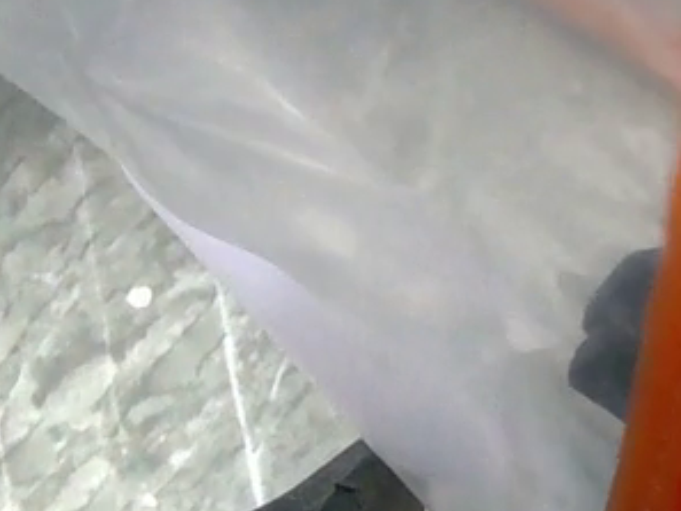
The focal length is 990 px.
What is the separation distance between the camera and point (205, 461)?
0.362 metres

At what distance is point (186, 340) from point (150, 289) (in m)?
0.021

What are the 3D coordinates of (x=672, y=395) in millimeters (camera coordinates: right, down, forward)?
(31, 13, 89)

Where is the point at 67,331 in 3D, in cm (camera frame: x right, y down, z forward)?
(-8.5, 2.5, 34.8)

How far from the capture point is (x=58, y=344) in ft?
1.136

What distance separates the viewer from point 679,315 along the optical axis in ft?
0.280

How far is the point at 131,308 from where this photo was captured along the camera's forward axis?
358mm

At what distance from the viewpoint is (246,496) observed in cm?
36.8

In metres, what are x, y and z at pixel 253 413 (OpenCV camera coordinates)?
(-0.029, 0.057, 0.372)

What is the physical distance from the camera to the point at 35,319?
0.344 metres

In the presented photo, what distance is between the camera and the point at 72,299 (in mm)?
350

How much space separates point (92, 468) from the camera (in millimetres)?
346

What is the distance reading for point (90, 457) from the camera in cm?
34.6
